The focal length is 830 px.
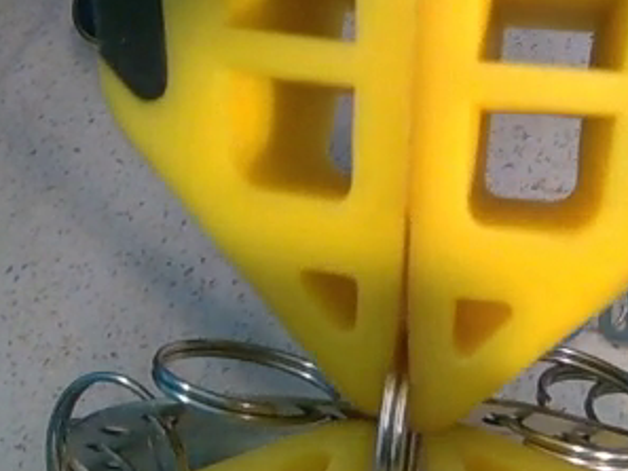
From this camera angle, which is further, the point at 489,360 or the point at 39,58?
the point at 39,58

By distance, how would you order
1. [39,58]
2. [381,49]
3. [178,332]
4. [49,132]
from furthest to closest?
[39,58], [49,132], [178,332], [381,49]

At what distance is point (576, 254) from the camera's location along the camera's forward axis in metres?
0.063

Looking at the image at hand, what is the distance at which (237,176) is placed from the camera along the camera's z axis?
0.068 m

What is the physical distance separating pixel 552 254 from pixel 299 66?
0.96 inches

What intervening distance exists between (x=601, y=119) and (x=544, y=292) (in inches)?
0.57

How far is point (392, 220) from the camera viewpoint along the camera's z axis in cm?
6.6

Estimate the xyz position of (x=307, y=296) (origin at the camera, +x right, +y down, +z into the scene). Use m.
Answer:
(0.000, 0.005, 0.072)

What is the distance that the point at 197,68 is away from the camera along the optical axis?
6.5cm

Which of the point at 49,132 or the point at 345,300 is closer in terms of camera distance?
the point at 345,300

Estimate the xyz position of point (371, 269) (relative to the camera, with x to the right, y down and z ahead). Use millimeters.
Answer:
(5, 3, 69)

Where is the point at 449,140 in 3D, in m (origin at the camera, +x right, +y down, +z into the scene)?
(0.010, -0.007, 0.061)

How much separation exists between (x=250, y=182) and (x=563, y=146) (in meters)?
0.260

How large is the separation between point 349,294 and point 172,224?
0.308 metres

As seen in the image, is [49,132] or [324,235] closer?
[324,235]

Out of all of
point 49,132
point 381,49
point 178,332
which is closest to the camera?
point 381,49

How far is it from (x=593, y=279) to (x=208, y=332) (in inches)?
10.99

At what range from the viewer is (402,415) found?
0.251 ft

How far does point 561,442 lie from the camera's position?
0.103 meters

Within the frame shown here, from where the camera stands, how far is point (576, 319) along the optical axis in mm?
66

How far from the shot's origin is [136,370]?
338mm

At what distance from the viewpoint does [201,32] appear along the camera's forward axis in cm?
6.3
